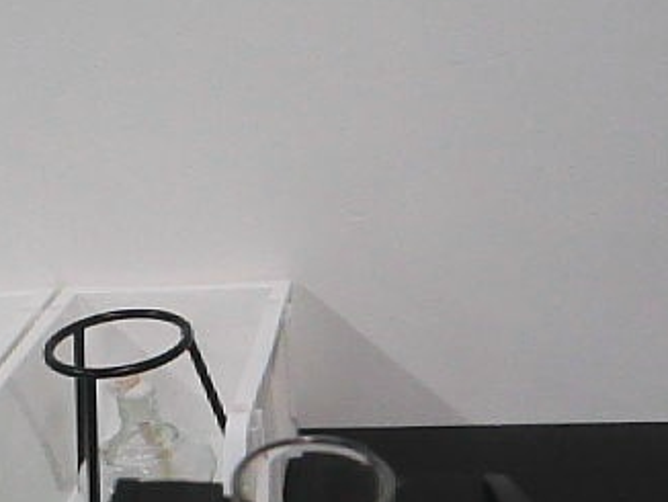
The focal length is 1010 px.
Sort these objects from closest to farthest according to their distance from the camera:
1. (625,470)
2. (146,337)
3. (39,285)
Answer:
(146,337) < (625,470) < (39,285)

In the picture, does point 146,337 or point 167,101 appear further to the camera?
point 167,101

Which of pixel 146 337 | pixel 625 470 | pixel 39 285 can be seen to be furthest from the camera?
pixel 39 285

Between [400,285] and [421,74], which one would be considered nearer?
[421,74]

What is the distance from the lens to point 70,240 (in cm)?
67.3

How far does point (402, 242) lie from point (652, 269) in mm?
160

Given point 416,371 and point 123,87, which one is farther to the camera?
point 416,371

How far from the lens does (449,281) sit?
2.188ft

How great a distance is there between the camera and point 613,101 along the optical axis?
0.622 m

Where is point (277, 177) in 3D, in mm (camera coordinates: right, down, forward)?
(-36, -47, 650)

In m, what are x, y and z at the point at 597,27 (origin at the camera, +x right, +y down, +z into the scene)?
(0.155, -0.131, 0.608)

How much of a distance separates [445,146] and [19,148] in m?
0.273

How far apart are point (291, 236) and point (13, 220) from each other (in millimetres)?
186

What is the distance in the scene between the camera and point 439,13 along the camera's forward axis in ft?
2.003

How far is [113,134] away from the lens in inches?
25.44

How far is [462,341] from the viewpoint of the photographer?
2.234 feet

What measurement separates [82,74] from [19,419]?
0.216m

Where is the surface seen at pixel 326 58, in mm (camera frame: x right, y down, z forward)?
(-5, -118, 623)

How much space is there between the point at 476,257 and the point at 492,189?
0.046m

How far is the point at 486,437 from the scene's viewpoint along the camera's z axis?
684mm

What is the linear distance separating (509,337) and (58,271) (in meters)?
0.306

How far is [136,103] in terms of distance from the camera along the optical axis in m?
0.639

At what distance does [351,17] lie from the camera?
61.4cm
